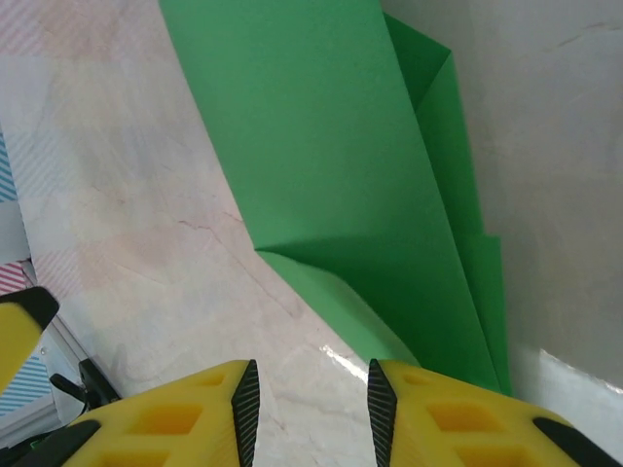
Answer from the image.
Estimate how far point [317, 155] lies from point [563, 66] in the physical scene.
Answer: about 61 mm
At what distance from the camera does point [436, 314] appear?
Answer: about 102 mm
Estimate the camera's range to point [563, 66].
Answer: about 77 mm
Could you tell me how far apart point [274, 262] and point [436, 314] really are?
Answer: about 66 mm
